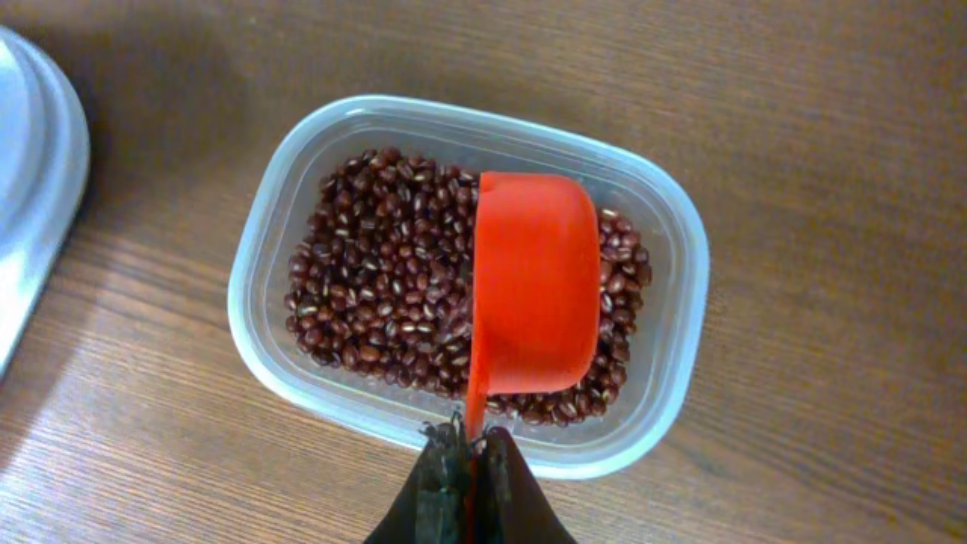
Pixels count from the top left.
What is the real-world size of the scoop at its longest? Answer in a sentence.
Along its longest axis, the scoop measures 0.051 m.
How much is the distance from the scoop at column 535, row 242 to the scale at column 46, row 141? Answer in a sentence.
The distance from the scoop at column 535, row 242 to the scale at column 46, row 141 is 0.259 m.
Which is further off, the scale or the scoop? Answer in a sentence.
Of the scale and the scoop, the more distant from the viewpoint is the scale.
